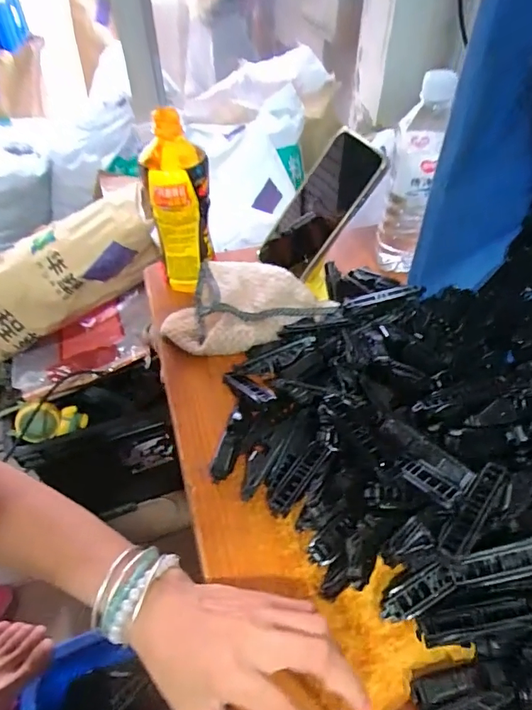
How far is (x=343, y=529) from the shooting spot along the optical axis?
13.07 inches

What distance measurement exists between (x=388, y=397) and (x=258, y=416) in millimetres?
114

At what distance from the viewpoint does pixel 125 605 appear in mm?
290

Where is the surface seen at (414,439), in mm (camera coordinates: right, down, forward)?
(112, 63, 342)

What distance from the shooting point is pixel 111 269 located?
0.74 m

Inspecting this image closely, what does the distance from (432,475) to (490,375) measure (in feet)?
0.38

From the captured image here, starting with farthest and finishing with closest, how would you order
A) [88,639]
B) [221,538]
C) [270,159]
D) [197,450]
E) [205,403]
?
1. [270,159]
2. [88,639]
3. [205,403]
4. [197,450]
5. [221,538]

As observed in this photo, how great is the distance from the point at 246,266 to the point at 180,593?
0.33 m

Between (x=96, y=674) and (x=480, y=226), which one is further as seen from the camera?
(x=96, y=674)

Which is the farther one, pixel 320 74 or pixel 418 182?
pixel 320 74

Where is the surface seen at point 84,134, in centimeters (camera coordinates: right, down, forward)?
(-47.8, -58.1, 119.6)

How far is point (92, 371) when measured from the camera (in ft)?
2.53

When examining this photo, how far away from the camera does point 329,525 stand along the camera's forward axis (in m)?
0.33

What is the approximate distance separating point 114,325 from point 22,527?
652 mm

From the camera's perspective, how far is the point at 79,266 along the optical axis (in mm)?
745

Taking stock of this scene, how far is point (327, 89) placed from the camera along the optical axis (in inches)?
49.92

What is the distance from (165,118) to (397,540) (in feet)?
1.37

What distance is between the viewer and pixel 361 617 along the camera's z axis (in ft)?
1.02

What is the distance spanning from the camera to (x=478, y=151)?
44.1cm

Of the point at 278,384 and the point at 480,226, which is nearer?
the point at 278,384

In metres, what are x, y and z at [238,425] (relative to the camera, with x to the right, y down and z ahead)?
(-0.024, 0.062, 0.400)

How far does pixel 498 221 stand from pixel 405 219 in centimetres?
10.6

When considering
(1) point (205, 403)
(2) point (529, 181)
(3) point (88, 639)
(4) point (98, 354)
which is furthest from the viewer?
(4) point (98, 354)
